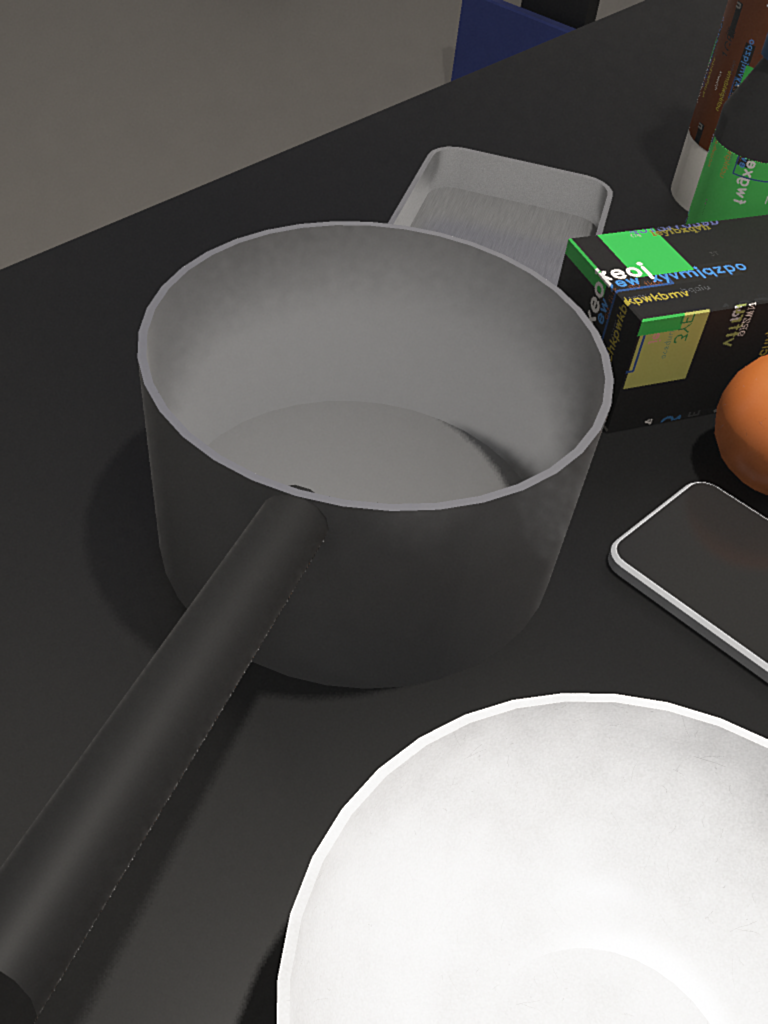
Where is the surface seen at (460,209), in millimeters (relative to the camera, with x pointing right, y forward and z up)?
(46, 646, 182)

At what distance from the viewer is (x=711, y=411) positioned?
53.0 centimetres

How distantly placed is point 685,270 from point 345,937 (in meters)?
0.343

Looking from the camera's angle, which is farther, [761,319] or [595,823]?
[761,319]

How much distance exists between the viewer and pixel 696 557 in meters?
0.447

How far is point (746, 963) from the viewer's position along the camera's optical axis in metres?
0.324

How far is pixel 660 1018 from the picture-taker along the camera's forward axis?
1.035 feet

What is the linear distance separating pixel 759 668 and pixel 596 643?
0.204 feet

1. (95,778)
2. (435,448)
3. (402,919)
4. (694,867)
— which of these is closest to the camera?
(95,778)

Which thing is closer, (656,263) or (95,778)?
(95,778)

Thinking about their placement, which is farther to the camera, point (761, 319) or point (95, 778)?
point (761, 319)

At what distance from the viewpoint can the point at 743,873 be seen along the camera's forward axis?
1.089 ft

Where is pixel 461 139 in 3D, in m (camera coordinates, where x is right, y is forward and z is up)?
(0.052, 0.719, 0.250)

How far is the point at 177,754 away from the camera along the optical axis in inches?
9.60

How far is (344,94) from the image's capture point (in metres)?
2.723

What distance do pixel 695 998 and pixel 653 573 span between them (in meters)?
0.169

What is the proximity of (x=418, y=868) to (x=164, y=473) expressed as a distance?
0.511 feet

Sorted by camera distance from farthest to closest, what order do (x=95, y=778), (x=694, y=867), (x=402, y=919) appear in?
(x=694, y=867)
(x=402, y=919)
(x=95, y=778)

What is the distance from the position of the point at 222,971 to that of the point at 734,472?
0.305 m

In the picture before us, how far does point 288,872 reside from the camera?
341 millimetres

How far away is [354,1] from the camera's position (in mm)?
3183

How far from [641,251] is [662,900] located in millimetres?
302

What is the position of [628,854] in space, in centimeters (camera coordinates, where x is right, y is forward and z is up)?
(7.8, 34.0, -10.9)
